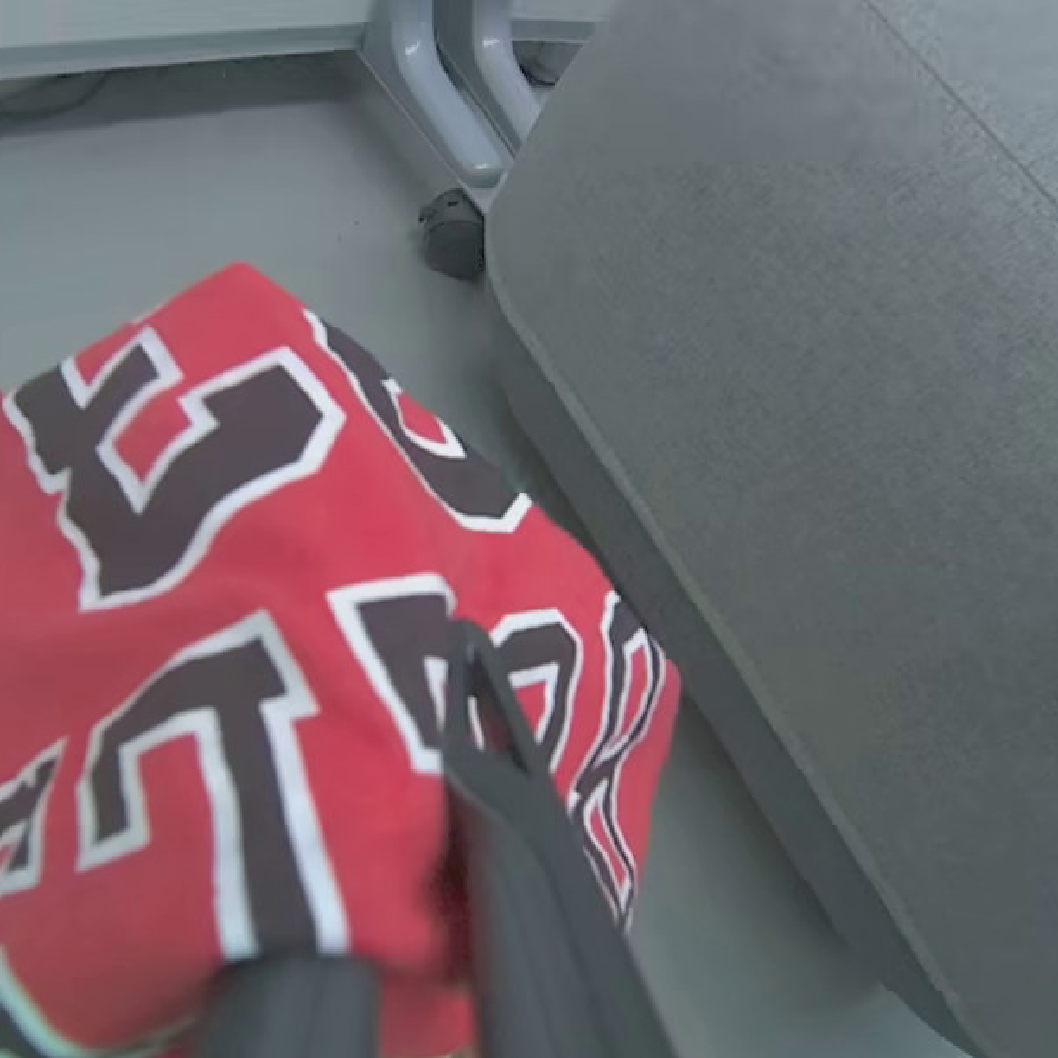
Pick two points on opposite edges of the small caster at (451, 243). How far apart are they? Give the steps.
Physical span ≈ 6.0 cm
Endpoints: (451, 191), (451, 275)
Span in pixels = 275 - 191 = 84 px
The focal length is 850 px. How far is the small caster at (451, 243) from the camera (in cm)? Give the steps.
Depth = focal length · physical span / span in pixels = 850 · 6.0 / 84 = 60.7 cm
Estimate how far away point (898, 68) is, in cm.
30.5
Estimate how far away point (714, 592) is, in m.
0.42
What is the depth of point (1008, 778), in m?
0.33
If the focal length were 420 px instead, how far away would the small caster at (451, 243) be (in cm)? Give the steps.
Depth = focal length · physical span / span in pixels = 420 · 6.0 / 84 = 30.0 cm
